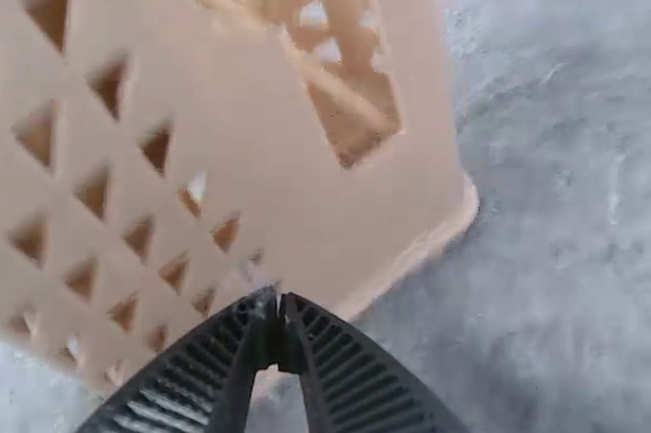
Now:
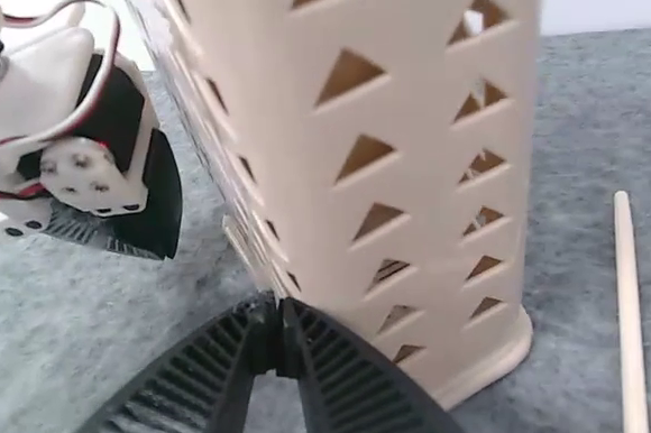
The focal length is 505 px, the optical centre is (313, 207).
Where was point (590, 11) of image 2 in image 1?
out of view
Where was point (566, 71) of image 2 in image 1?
out of view
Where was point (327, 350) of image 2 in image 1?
on the gripper
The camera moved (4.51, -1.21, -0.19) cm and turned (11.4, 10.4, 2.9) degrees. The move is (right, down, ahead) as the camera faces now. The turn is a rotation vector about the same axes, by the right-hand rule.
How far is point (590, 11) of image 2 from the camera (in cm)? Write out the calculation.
In image 1: out of view, so can't triangulate
Depth ≈ 29.2 cm
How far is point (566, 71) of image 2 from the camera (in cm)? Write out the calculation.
In image 1: out of view, so can't triangulate
Depth ≈ 26.9 cm
